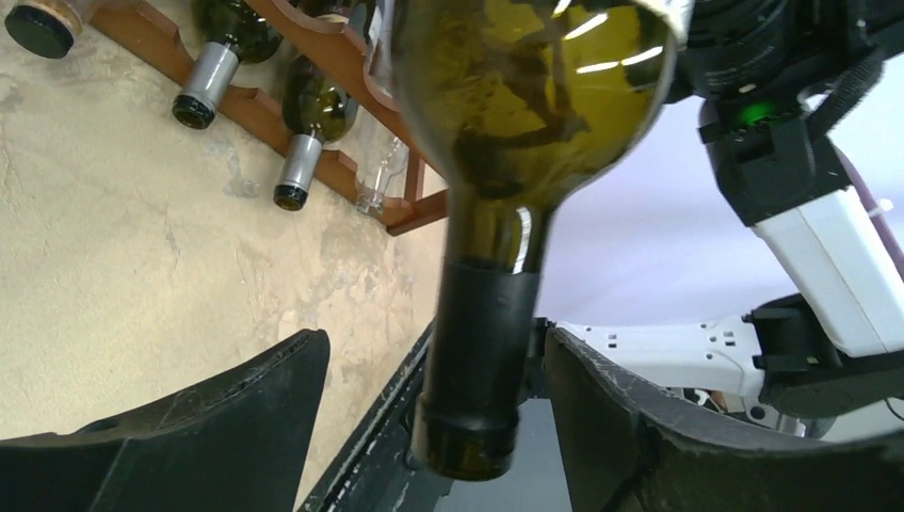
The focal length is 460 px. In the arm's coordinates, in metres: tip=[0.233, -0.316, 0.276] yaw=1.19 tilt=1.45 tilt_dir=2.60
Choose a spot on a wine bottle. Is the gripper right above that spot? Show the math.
Wine bottle: at (535, 77)
Going straight down, the gripper lands at: (102, 428)
Error right in the image ≈ -0.049 m, after correcting for the viewing angle (in raw pixels, the point is right of the landing spot)
Error up in the image ≈ 0.028 m
Image right, in the arm's axes = (cos(yaw), sin(yaw)) = (cos(1.19), sin(1.19)) = (0.372, 0.928)
Image up, in the arm's axes = (-sin(yaw), cos(yaw)) = (-0.928, 0.372)
Move = error right · image right + error up · image up = -0.049 · (0.372, 0.928) + 0.028 · (-0.928, 0.372) = (-0.044, -0.035) m
Goal = tip + move = (0.233, -0.316) + (-0.044, -0.035) = (0.189, -0.351) m
Distance to move = √((-0.044)² + (-0.035)²) = 0.056 m
Lined up (within 0.02 m)? 0.056 ≥ 0.02, so no
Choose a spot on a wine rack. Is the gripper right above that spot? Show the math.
Wine rack: at (136, 26)
Going straight down, the gripper lands at: (102, 428)
Error right in the image ≈ -0.088 m, after correcting for the viewing angle (in raw pixels, the point is right of the landing spot)
Error up in the image ≈ 0.270 m
Image right, in the arm's axes = (cos(yaw), sin(yaw)) = (cos(1.19), sin(1.19)) = (0.372, 0.928)
Image up, in the arm's axes = (-sin(yaw), cos(yaw)) = (-0.928, 0.372)
Move = error right · image right + error up · image up = -0.088 · (0.372, 0.928) + 0.270 · (-0.928, 0.372) = (-0.283, 0.019) m
Goal = tip + move = (0.233, -0.316) + (-0.283, 0.019) = (-0.050, -0.297) m
Distance to move = √((-0.283)² + 0.019²) = 0.284 m
Lined up (within 0.02 m)? 0.284 ≥ 0.02, so no
